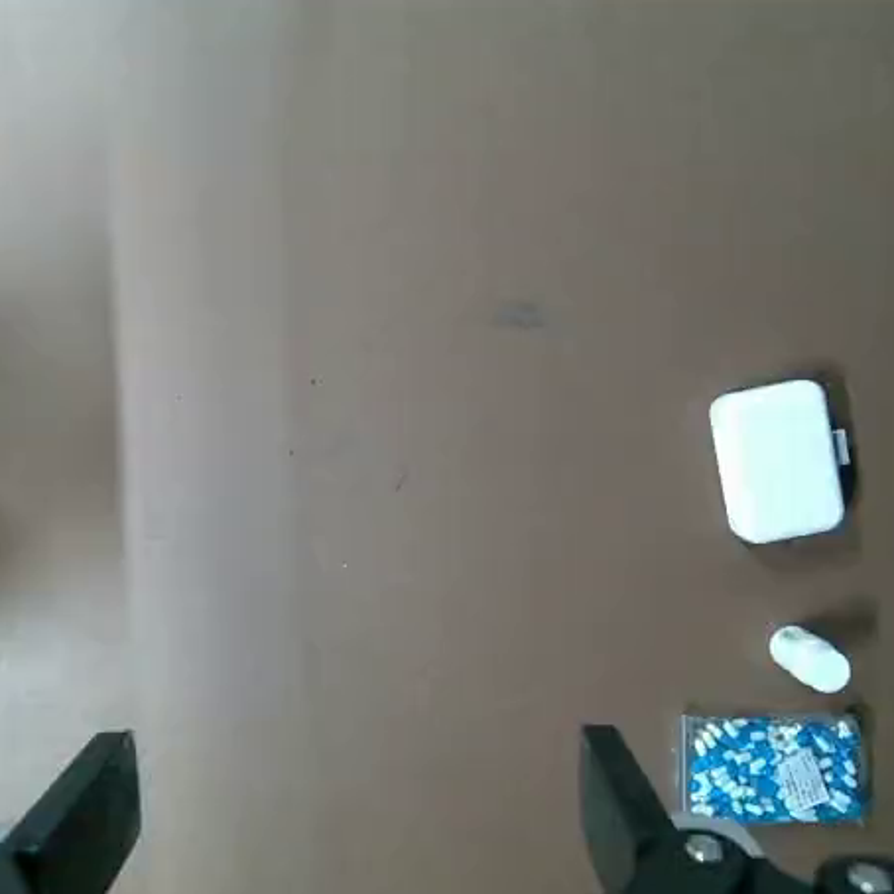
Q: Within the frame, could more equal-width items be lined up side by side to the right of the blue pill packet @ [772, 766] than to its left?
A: no
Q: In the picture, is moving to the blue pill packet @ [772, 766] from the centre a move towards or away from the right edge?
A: towards
